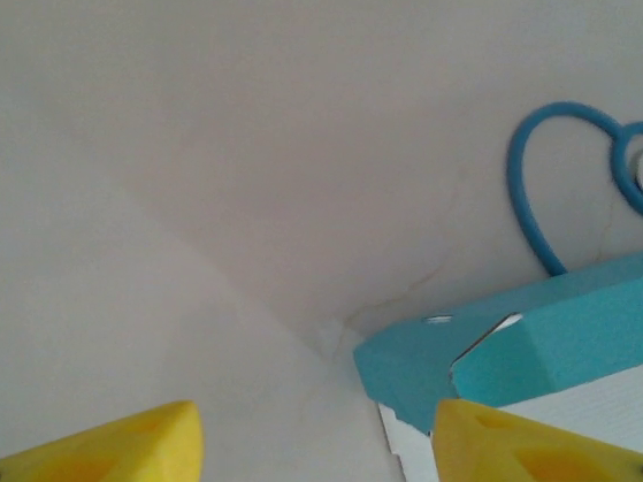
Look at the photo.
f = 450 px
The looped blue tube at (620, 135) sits 13.7 inches from the gripper's fingertips.
